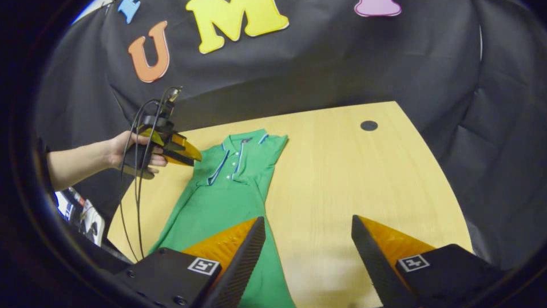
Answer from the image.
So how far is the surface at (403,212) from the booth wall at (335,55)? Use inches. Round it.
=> 21 in
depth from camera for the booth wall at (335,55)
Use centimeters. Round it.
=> 48 cm
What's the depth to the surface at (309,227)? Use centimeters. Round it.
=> 33 cm
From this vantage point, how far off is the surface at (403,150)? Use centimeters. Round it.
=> 38 cm
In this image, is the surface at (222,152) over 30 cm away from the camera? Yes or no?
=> yes
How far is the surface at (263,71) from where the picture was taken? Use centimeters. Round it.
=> 57 cm
